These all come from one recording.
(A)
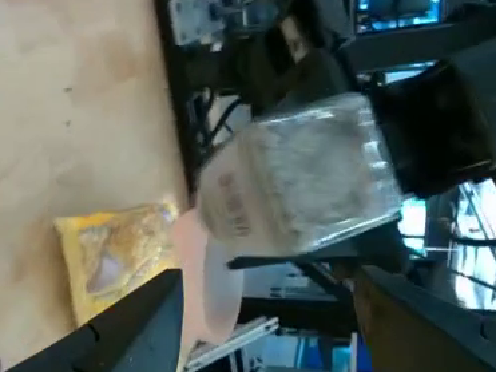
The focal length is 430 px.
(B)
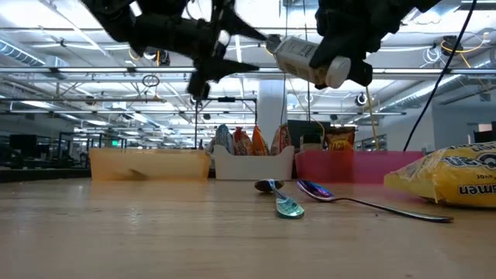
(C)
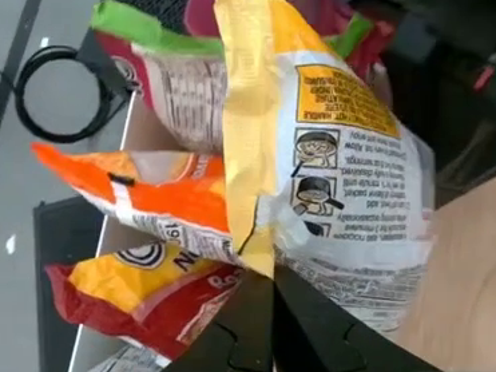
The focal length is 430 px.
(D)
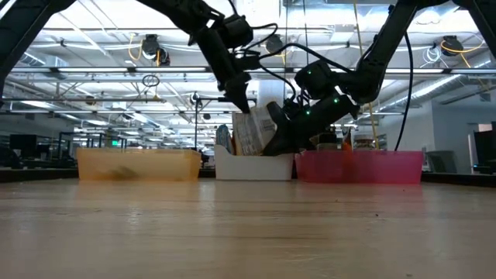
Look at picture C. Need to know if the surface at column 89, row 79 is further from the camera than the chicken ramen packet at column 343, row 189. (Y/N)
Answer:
Y
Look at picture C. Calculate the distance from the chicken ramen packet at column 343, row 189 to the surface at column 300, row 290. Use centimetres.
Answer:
3.1
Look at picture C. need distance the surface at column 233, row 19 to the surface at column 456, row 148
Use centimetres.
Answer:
10.2
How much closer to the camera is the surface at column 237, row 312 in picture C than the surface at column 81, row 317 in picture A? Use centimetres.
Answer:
25.0
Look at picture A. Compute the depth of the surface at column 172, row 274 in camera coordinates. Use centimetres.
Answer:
10.0
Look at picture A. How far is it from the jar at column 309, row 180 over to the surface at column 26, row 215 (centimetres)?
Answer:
22.6
